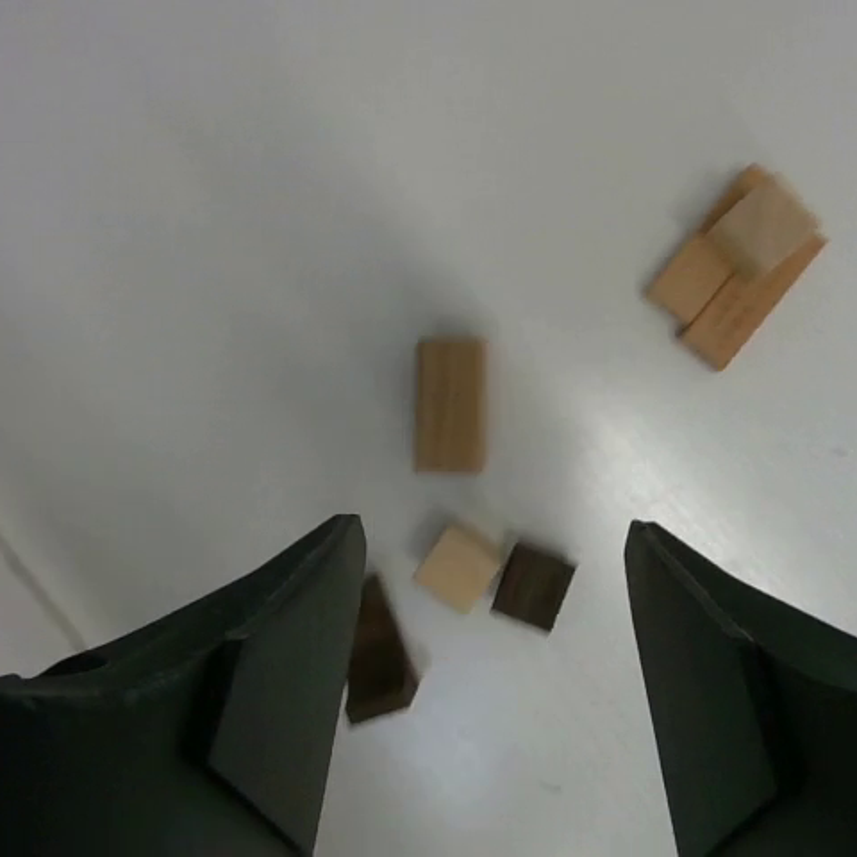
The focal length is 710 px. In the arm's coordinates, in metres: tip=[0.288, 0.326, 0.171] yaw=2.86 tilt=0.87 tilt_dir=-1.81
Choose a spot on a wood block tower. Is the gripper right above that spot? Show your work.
Wood block tower: pixel (738, 268)
Where the gripper would land: (514, 486)
Offset right in the image ≈ 0.100 m
Offset up in the image ≈ 0.098 m
Image right, in the arm's axes = (cos(yaw), sin(yaw)) = (cos(2.86), sin(2.86)) = (-0.961, 0.278)
Image up, in the arm's axes = (-sin(yaw), cos(yaw)) = (-0.278, -0.961)
Move = offset right × image right + offset up × image up = 0.100 × (-0.961, 0.278) + 0.098 × (-0.278, -0.961) = (-0.123, -0.066) m
New position = tip + move = (0.288, 0.326) + (-0.123, -0.066) = (0.165, 0.260) m
Length of the move = √((-0.123)² + (-0.066)²) = 0.140 m
Lined up (within 0.02 m)? 0.140 ≥ 0.02, so no
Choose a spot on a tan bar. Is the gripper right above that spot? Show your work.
Tan bar: pixel (450, 404)
Where the gripper would land: (514, 486)
Offset right in the image ≈ -0.028 m
Offset up in the image ≈ 0.038 m
Image right, in the arm's axes = (cos(yaw), sin(yaw)) = (cos(2.86), sin(2.86)) = (-0.961, 0.278)
Image up, in the arm's axes = (-sin(yaw), cos(yaw)) = (-0.278, -0.961)
Move = offset right × image right + offset up × image up = -0.028 × (-0.961, 0.278) + 0.038 × (-0.278, -0.961) = (0.016, -0.044) m
New position = tip + move = (0.288, 0.326) + (0.016, -0.044) = (0.304, 0.282) m
Length of the move = √(0.016² + (-0.044)²) = 0.047 m
Lined up (within 0.02 m)? 0.047 ≥ 0.02, so no
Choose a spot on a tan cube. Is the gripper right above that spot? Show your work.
Tan cube: pixel (457, 565)
Where the gripper would land: (514, 486)
Offset right in the image ≈ -0.026 m
Offset up in the image ≈ -0.036 m
Image right, in the arm's axes = (cos(yaw), sin(yaw)) = (cos(2.86), sin(2.86)) = (-0.961, 0.278)
Image up, in the arm's axes = (-sin(yaw), cos(yaw)) = (-0.278, -0.961)
Move = offset right × image right + offset up × image up = -0.026 × (-0.961, 0.278) + (-0.036) × (-0.278, -0.961) = (0.035, 0.027) m
New position = tip + move = (0.288, 0.326) + (0.035, 0.027) = (0.323, 0.353) m
Length of the move = √(0.035² + 0.027²) = 0.044 m
Lined up (within 0.02 m)? 0.044 ≥ 0.02, so no
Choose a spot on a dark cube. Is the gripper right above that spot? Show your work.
Dark cube: pixel (534, 586)
Where the gripper would land: (514, 486)
Offset right in the image ≈ 0.009 m
Offset up in the image ≈ -0.044 m
Image right, in the arm's axes = (cos(yaw), sin(yaw)) = (cos(2.86), sin(2.86)) = (-0.961, 0.278)
Image up, in the arm's axes = (-sin(yaw), cos(yaw)) = (-0.278, -0.961)
Move = offset right × image right + offset up × image up = 0.009 × (-0.961, 0.278) + (-0.044) × (-0.278, -0.961) = (0.004, 0.045) m
New position = tip + move = (0.288, 0.326) + (0.004, 0.045) = (0.292, 0.371) m
Length of the move = √(0.004² + 0.045²) = 0.045 m
Lined up (within 0.02 m)? 0.045 ≥ 0.02, so no
